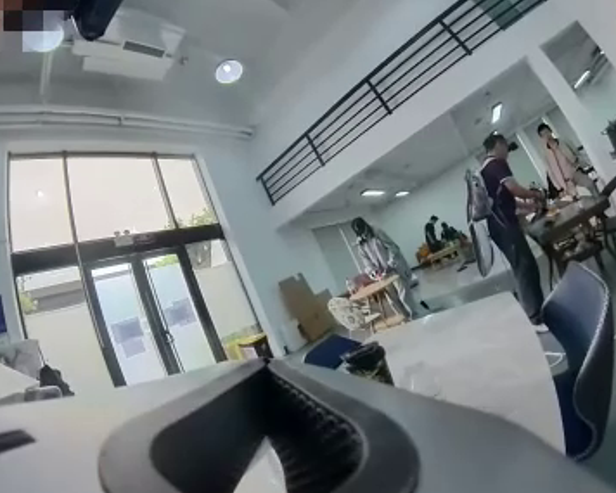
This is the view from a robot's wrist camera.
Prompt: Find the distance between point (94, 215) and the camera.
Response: The camera sees point (94, 215) at a depth of 3.10 m.

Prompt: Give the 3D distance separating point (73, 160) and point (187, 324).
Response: The vector from point (73, 160) to point (187, 324) has a length of 3.28 m.

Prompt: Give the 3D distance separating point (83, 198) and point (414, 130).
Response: Point (414, 130) lies at a distance from point (83, 198) of about 5.02 m.

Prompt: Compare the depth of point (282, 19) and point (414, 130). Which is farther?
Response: Of point (282, 19) and point (414, 130), the camera is farther from point (282, 19).

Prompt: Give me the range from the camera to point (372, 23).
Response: The camera is separated from point (372, 23) by 3.48 m.

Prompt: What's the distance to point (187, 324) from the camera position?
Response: The camera is separated from point (187, 324) by 3.68 m.

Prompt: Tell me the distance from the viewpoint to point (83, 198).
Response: Looking through the camera, point (83, 198) is about 3.05 m away.

